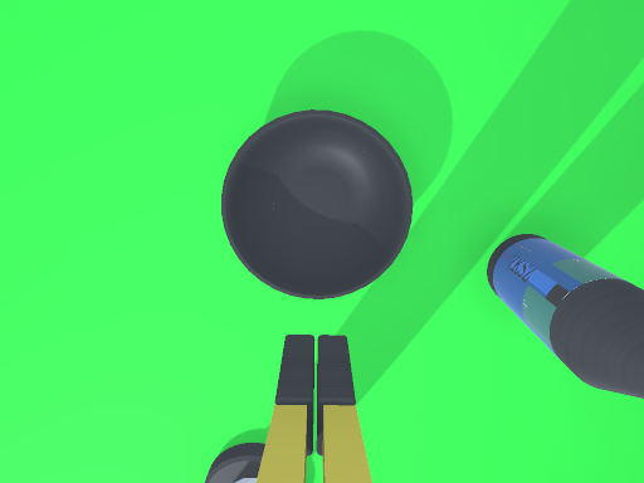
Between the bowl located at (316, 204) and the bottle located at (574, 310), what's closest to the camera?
The bottle is closer.

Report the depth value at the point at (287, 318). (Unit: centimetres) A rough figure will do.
I'd say 39 cm.

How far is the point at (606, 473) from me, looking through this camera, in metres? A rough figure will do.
It's roughly 0.42 m from the lens.

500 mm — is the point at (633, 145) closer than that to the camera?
yes

